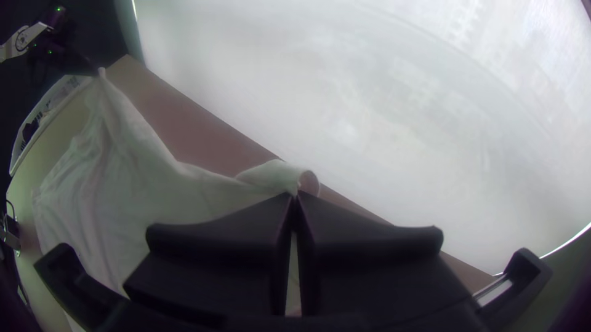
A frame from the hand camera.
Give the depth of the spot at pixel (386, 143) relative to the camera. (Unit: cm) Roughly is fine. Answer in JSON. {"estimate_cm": 39}
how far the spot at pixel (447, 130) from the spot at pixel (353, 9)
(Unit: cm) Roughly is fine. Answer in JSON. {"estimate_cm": 26}
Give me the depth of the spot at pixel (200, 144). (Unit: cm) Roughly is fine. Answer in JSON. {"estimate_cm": 33}
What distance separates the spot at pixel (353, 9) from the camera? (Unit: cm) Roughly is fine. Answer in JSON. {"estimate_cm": 29}
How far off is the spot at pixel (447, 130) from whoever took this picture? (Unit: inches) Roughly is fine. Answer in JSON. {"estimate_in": 12}
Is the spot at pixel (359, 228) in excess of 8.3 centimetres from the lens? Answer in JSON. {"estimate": false}
